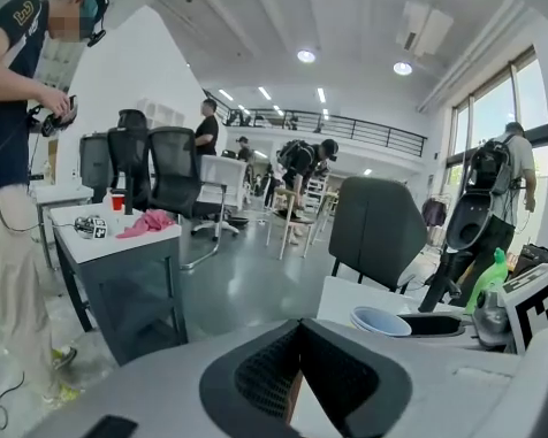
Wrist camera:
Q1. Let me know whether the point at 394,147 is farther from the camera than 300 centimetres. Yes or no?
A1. yes

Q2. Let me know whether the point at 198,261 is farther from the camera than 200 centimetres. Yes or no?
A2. no

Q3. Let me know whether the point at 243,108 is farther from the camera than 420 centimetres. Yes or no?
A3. yes

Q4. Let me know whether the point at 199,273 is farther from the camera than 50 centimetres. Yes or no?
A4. yes

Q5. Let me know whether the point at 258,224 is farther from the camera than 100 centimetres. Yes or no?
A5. yes

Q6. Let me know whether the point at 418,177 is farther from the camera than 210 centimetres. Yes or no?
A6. yes

